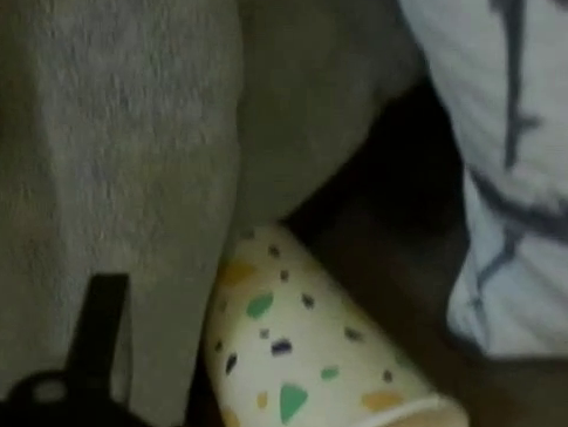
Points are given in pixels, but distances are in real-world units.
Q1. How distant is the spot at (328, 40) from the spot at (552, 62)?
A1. approximately 11cm

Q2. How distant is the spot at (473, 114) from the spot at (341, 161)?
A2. approximately 9cm

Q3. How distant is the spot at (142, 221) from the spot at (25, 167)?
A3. approximately 5cm

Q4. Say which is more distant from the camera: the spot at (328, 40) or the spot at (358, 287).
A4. the spot at (358, 287)

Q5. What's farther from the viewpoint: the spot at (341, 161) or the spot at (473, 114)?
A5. the spot at (341, 161)

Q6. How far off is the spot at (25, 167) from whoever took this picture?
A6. approximately 29cm

